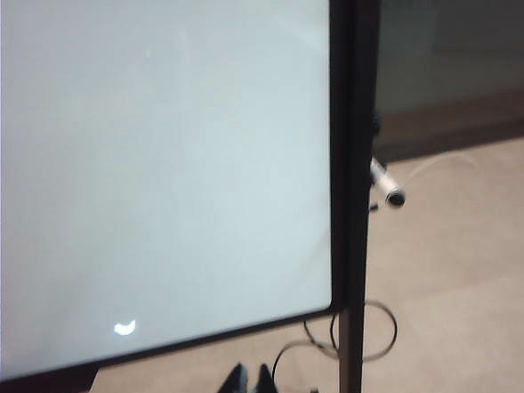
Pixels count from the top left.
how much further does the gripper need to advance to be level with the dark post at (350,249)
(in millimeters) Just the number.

286

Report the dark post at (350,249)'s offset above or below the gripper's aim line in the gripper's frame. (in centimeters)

down: 17.6

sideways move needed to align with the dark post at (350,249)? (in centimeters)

right: 6.8

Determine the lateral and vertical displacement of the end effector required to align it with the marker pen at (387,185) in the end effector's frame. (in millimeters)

right: 93, down: 91

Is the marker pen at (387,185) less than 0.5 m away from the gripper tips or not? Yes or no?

yes

